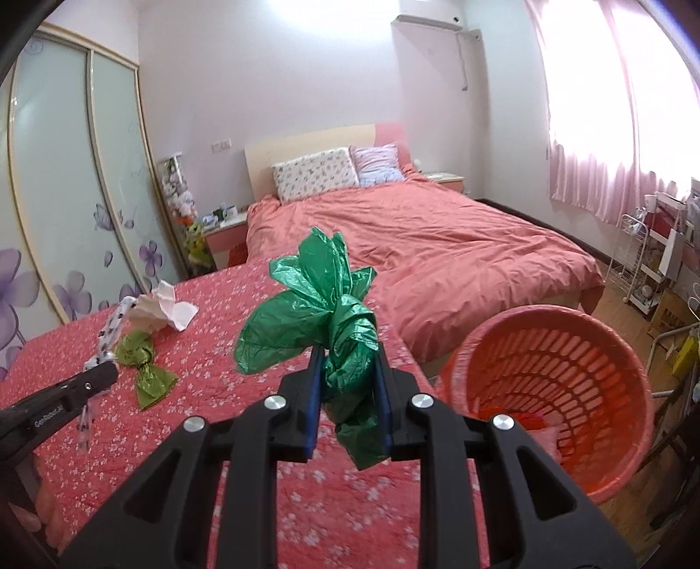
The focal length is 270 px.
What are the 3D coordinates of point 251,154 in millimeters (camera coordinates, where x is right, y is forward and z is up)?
(-857, 2044, 1159)

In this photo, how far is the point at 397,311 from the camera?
743mm

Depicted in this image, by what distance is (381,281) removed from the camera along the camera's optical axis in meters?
0.878

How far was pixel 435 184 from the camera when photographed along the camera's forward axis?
2.029 metres

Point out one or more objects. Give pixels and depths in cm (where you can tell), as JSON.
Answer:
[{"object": "red basket", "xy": [613, 342]}, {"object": "green bag", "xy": [315, 315], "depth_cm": 12.6}]

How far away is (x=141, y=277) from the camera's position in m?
1.506

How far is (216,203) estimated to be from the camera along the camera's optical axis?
221.7cm

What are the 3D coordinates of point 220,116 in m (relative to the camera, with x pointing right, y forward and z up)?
(-1.150, 1.845, 1.516)

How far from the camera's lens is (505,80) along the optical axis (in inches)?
74.36

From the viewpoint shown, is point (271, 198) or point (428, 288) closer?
point (428, 288)

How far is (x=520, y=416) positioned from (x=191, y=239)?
2525mm

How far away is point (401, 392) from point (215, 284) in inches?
19.42

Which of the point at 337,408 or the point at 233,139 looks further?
the point at 233,139

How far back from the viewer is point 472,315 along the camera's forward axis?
707 mm

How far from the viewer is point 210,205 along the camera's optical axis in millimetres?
2205

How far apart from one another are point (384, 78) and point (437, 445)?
115.02 inches

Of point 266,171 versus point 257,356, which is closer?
point 257,356

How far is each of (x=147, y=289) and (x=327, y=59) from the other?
8.224ft
